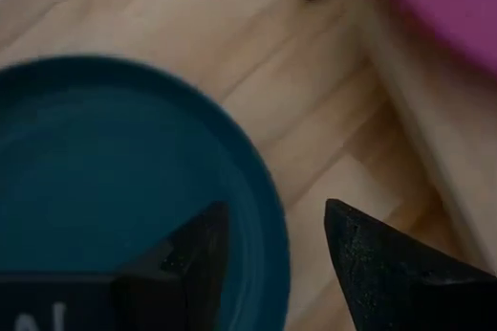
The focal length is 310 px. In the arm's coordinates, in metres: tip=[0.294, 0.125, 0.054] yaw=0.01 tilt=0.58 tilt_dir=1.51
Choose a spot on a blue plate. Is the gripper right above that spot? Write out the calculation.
Blue plate: pixel (97, 152)
Spot straight below the gripper: (270, 221)
Offset right in the picture ≈ -0.089 m
Offset up in the picture ≈ 0.035 m
Picture right, in the arm's axes = (cos(yaw), sin(yaw)) = (cos(0.01), sin(0.01)) = (1.000, 0.010)
Picture up, in the arm's axes = (-sin(yaw), cos(yaw)) = (-0.010, 1.000)
Move = offset right × picture right + offset up × picture up = -0.089 × (1.000, 0.010) + 0.035 × (-0.010, 1.000) = (-0.089, 0.034) m
Goal = tip + move = (0.294, 0.125) + (-0.089, 0.034) = (0.205, 0.159) m
Distance to move = √((-0.089)² + 0.034²) = 0.095 m
Lined up (within 0.02 m)? 0.095 ≥ 0.02, so no
